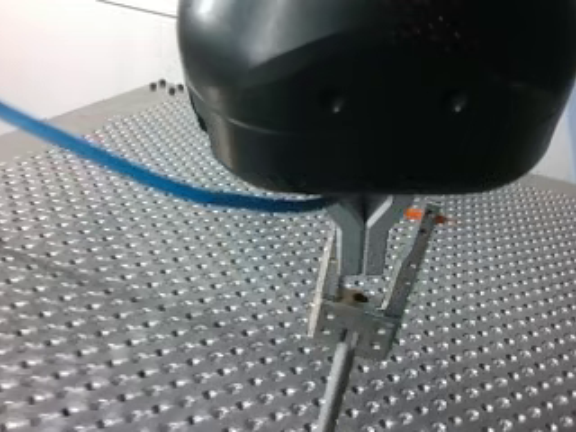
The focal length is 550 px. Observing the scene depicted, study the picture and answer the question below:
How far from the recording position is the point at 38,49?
142.9cm

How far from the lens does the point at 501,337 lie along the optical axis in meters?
0.40

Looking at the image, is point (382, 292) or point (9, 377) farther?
point (382, 292)

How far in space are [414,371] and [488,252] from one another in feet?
0.71

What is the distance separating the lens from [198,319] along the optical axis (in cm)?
37.1

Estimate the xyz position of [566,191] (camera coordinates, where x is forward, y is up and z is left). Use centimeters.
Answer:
(72.8, 3.3, -37.8)

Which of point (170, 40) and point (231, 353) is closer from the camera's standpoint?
point (231, 353)

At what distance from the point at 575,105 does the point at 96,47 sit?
1104mm

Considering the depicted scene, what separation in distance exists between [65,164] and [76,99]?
3.251 feet

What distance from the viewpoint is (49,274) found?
391 mm

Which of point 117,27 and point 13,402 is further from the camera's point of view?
point 117,27

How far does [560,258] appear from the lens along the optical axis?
541mm

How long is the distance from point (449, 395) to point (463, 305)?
0.368 ft

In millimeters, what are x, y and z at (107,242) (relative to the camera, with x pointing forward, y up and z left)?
(441, -21, 142)

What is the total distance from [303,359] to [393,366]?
6.0 centimetres

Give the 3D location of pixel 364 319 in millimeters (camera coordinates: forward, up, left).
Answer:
(192, -37, -27)

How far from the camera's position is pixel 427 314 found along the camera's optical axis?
0.42 meters

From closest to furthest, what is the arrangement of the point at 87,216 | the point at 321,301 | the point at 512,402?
the point at 321,301 < the point at 512,402 < the point at 87,216

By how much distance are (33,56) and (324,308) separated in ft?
4.84

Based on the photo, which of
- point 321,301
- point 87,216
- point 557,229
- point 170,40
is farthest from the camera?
point 170,40

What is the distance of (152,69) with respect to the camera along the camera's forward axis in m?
1.35

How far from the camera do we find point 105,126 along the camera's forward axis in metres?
0.67

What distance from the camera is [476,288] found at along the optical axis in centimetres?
46.2
